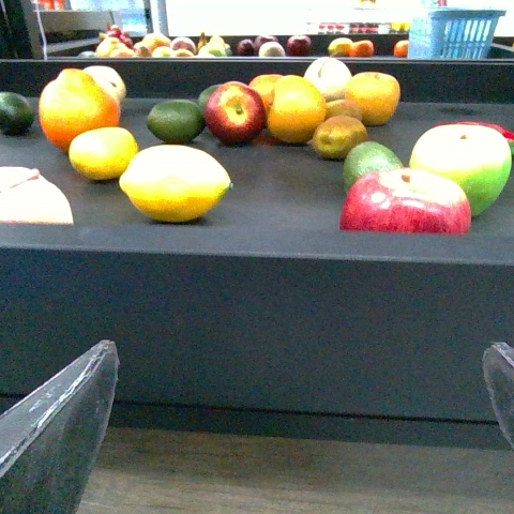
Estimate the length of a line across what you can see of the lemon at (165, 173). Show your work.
Actual span ≈ 7.7 cm
Edges: (142, 150), (206, 213)
Span in pixels = √((206 - 142)² + (213 - 150)²) = 90 px
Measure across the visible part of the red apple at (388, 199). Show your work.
Actual span ≈ 7.8 cm
Edges: (346, 198), (468, 201)
Span in pixels = √((468 - 346)² + (201 - 198)²) = 122 px
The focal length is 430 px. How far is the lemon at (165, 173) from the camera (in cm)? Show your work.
Distance from the camera = focal length × actual span / span in pixels = 430 × 7.7 / 90 = 36.8 cm
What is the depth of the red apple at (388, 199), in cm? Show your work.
Distance from the camera = focal length × actual span / span in pixels = 430 × 7.8 / 122 = 27.5 cm
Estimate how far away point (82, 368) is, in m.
0.09
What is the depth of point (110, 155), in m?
0.44
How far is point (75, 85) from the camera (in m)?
0.52
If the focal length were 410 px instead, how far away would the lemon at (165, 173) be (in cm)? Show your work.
Distance from the camera = focal length × actual span / span in pixels = 410 × 7.7 / 90 = 35.1 cm
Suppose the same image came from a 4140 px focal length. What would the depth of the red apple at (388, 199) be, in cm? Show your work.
Distance from the camera = focal length × actual span / span in pixels = 4140 × 7.8 / 122 = 264.7 cm
